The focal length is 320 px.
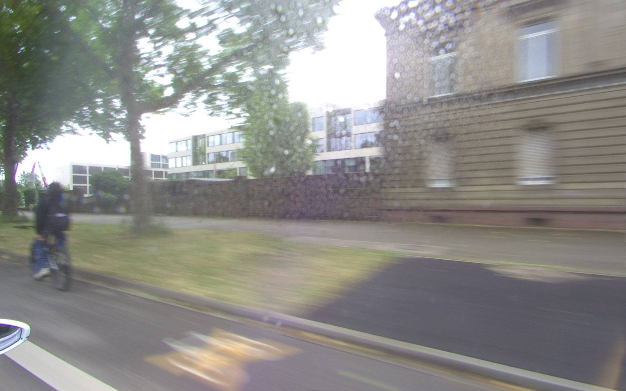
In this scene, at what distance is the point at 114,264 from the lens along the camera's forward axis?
22.8 ft

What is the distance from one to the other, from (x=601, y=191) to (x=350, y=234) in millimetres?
8826

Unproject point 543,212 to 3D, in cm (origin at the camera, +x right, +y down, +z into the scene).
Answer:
(862, 40, 1200)

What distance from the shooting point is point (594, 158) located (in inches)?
440

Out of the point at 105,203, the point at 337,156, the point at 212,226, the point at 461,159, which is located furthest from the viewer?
the point at 337,156

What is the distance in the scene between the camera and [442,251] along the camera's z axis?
802 cm

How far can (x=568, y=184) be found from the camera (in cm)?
1160

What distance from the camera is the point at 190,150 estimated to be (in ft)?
253

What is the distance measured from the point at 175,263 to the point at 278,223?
29.8 feet

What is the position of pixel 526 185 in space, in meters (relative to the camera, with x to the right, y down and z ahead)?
(8.33, -0.61, 12.53)

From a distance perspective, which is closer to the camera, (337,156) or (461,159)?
(461,159)

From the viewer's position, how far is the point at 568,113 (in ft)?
38.1

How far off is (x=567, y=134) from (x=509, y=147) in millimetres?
1823

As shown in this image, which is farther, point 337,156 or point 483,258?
point 337,156

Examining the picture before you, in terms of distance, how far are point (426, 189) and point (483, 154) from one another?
8.52ft

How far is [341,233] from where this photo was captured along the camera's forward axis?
11.4m

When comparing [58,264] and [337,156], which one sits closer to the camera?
[58,264]

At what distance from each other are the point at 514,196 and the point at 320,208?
8.95m

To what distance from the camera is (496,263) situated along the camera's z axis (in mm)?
6714

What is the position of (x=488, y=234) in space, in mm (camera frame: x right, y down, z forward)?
(5933, 1061, 10847)

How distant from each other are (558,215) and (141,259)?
13.7 metres

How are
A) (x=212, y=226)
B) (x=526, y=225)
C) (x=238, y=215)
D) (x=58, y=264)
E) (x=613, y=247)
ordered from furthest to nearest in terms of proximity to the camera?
1. (x=238, y=215)
2. (x=212, y=226)
3. (x=526, y=225)
4. (x=613, y=247)
5. (x=58, y=264)

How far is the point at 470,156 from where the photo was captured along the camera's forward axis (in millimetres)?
13364
